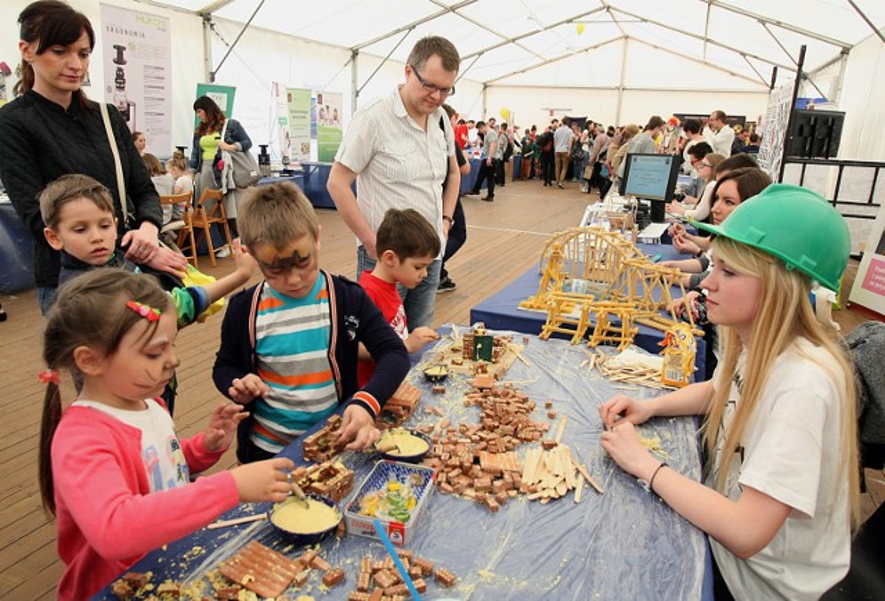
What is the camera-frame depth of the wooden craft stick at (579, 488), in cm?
156.9
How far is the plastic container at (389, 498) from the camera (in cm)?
143.0
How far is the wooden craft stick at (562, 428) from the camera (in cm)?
190.3
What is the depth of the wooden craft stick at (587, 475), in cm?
162.2
